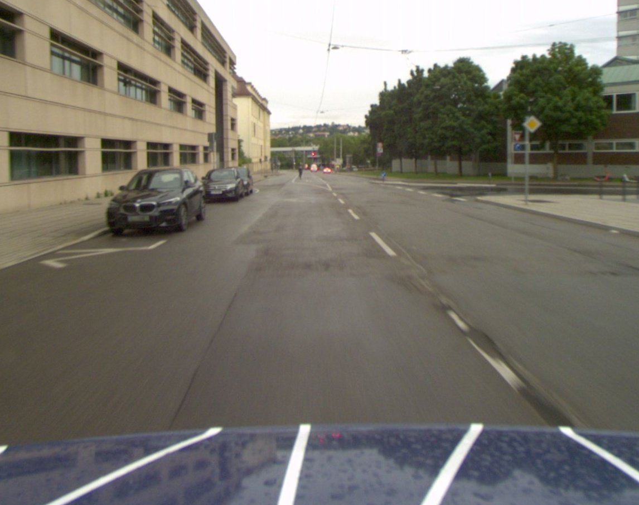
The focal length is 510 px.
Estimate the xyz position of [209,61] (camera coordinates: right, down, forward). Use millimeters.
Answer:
(-11513, -19690, 49798)

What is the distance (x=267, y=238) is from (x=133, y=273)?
391 centimetres

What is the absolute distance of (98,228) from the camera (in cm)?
1358

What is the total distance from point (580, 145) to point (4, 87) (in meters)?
49.2

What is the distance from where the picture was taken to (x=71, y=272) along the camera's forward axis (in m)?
8.49

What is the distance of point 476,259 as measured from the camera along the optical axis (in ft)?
27.5

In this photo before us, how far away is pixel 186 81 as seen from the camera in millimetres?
40093

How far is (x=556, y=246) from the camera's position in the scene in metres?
9.71

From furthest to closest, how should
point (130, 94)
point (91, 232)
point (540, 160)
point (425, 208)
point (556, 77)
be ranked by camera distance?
point (540, 160) > point (556, 77) > point (130, 94) > point (425, 208) > point (91, 232)

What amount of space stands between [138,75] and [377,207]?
2055cm

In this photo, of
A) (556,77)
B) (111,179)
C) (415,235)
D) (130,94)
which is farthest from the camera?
(556,77)

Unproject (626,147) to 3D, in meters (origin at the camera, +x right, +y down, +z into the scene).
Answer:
(25.74, -8.91, 42.57)

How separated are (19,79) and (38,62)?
1574 mm

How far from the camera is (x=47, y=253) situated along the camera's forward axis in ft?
33.5

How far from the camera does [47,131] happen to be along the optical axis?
61.0ft

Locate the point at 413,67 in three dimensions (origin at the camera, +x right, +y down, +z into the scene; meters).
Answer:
(11.62, -22.97, 60.72)

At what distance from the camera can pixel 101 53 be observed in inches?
923

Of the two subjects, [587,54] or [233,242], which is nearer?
[233,242]

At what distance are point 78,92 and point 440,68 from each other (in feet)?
132

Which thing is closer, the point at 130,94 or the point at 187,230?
the point at 187,230

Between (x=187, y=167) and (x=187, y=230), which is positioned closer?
(x=187, y=230)

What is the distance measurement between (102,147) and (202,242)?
15395 millimetres

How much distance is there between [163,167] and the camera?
34219mm
